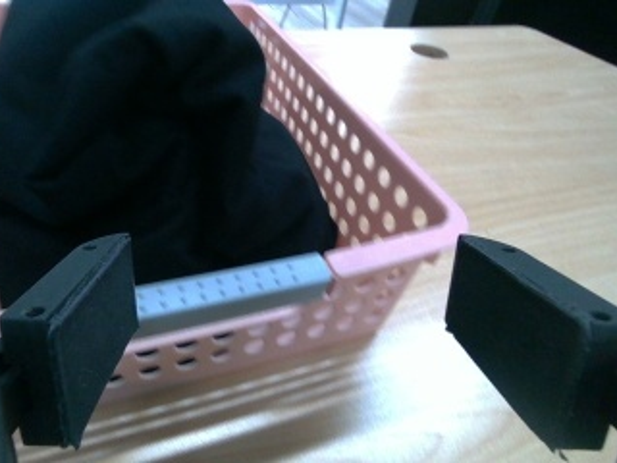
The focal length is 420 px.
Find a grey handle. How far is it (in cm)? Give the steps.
Location: (234, 288)
Endpoints: (224, 271), (234, 316)
Apparent span = √((234 - 224)² + (316 - 271)²) = 46 px
Actual span ≈ 1.4 cm
Distance = focal length × actual span / apparent span = 420 × 1.4 / 46 = 12.8 cm
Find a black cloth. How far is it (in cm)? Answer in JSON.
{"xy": [128, 126], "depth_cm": 13.9}
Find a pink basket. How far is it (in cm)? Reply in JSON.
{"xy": [388, 205], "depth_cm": 20.0}
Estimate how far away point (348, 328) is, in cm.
19.9
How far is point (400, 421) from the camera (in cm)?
18.7
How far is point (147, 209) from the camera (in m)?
0.149
